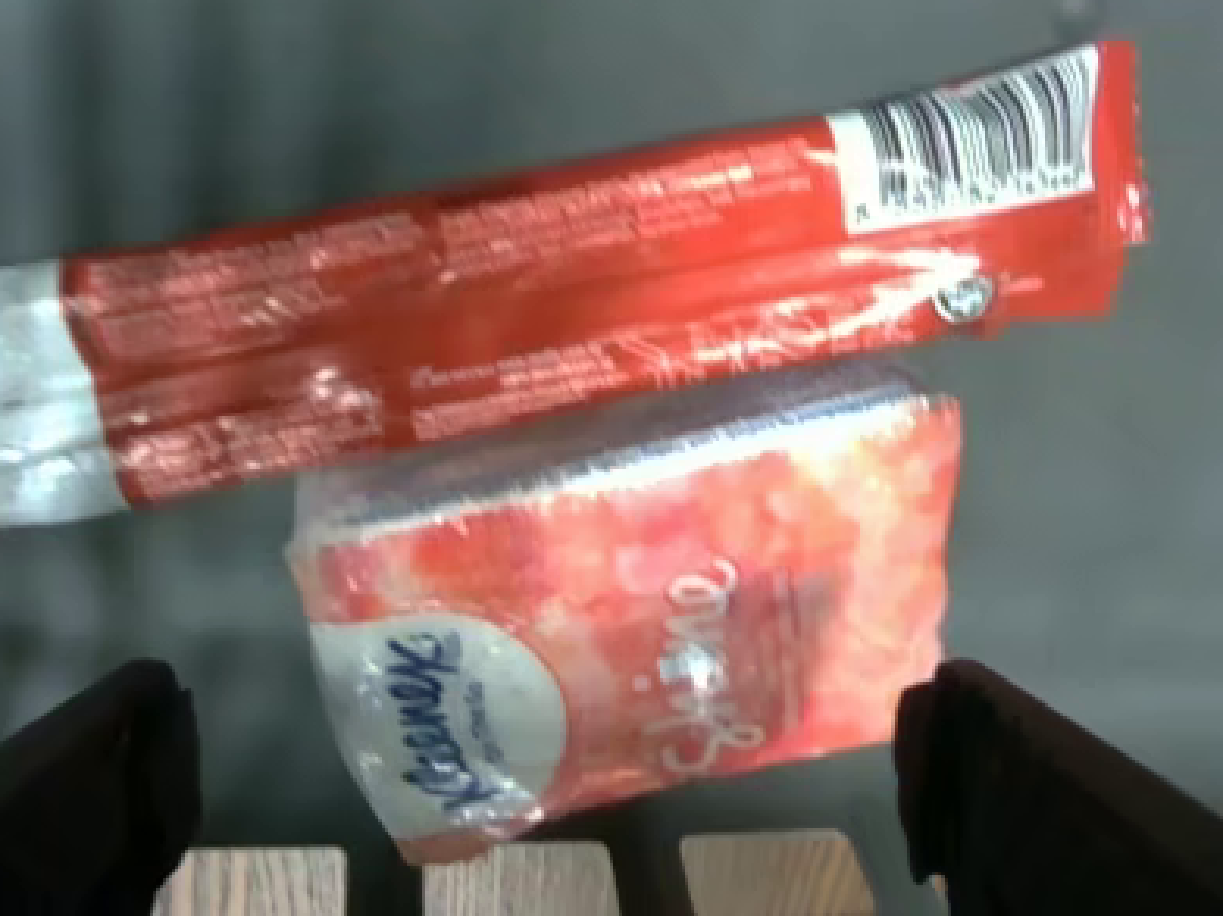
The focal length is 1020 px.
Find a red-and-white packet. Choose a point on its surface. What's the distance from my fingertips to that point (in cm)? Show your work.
Where the fingertips would meet: at (551, 715), depth ≈ 9.5 cm
Red-and-white packet: at (82, 386), depth ≈ 10.6 cm
Forward = object depth − fingertip depth = 10.6 − 9.5 = 1.1 cm
Right of the fingertips ≈ -4.9 cm
Down from the fingertips ≈ -3.1 cm
Straight-line distance = √(forward² + right² + down²) = √(1.1² + (-4.9)² + (-3.1)²) = 5.9 cm
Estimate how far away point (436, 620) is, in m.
0.109
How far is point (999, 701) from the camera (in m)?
0.083
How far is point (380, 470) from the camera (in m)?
0.110
